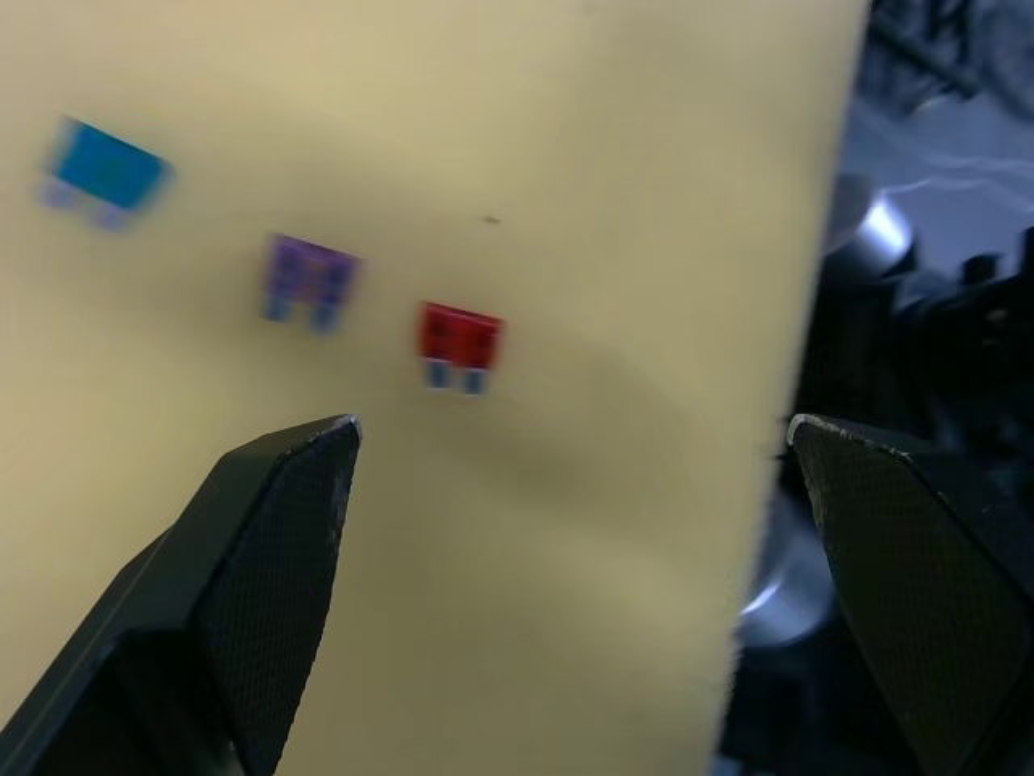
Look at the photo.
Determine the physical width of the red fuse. ~1.8 cm.
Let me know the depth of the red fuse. ~14.6 cm.
